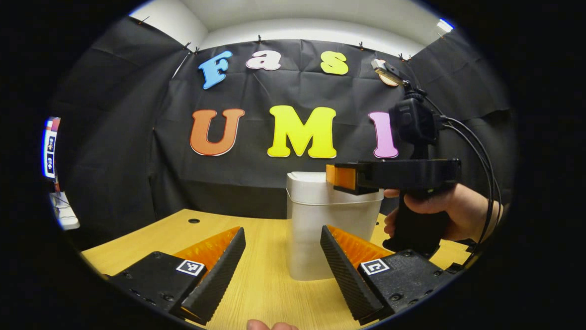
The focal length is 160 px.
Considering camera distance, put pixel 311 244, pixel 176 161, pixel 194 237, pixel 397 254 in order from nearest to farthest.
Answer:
1. pixel 397 254
2. pixel 311 244
3. pixel 194 237
4. pixel 176 161

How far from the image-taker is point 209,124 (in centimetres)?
69.3

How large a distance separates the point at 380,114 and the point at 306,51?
0.628m

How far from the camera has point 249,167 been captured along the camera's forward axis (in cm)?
68.8

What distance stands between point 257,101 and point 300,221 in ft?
2.280

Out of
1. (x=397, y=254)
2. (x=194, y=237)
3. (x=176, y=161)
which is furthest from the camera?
(x=176, y=161)

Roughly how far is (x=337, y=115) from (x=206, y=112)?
67.8cm

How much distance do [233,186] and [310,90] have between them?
2.168ft

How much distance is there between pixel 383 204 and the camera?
0.736 m

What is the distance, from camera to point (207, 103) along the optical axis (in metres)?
0.706

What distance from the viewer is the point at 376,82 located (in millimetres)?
750

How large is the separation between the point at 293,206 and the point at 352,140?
0.607 m

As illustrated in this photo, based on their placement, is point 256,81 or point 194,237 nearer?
point 194,237

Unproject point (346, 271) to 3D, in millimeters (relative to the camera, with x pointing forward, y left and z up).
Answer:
(74, -34, -76)

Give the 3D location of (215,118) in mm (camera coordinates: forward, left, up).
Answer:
(699, 389, 267)

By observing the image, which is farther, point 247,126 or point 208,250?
point 247,126

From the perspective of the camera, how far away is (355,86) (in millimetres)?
763

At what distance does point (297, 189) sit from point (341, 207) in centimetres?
7.9

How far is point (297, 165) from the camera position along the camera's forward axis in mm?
707

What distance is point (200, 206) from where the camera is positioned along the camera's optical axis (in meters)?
0.660

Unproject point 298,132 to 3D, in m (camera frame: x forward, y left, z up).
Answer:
(0.722, -0.026, 0.170)

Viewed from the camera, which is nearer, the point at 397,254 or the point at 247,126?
the point at 397,254

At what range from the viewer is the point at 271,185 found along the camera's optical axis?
2.252 feet
